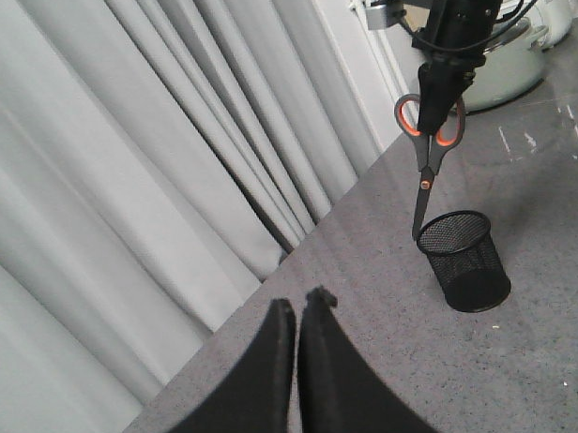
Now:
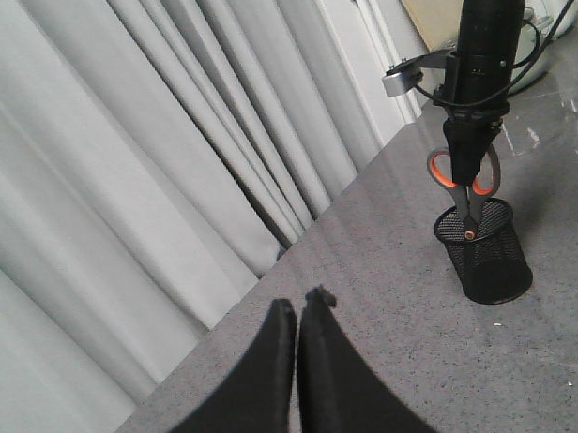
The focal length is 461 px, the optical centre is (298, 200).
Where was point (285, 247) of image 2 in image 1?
[287, 252]
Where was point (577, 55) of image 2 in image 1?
[573, 63]
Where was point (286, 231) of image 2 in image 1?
[288, 235]
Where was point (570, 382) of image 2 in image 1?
[565, 382]
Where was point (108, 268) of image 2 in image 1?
[115, 272]
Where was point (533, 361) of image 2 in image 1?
[530, 362]
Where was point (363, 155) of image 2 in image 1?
[363, 160]
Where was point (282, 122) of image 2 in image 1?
[284, 128]
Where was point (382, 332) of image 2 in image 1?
[383, 334]
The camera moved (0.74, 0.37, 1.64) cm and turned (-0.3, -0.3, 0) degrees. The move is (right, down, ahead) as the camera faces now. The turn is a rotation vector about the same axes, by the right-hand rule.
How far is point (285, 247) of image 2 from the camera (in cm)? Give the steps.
Same point in image 1: (287, 252)
Lens distortion: small
With the camera's turn undone = (287, 252) rotated by (0.3, 0.3, 0) degrees = (289, 250)
Disparity in x = 289 - 285 = 4 px, too small to triangulate
Depth ~ 95.3 cm
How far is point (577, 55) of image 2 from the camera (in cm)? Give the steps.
Same point in image 1: (573, 63)
Lens distortion: small
With the camera's turn undone = (573, 63) rotated by (0.3, 0.3, 0) degrees = (577, 60)
Disparity in y = 60 - 55 = 5 px, too small to triangulate
Depth ~ 106.8 cm
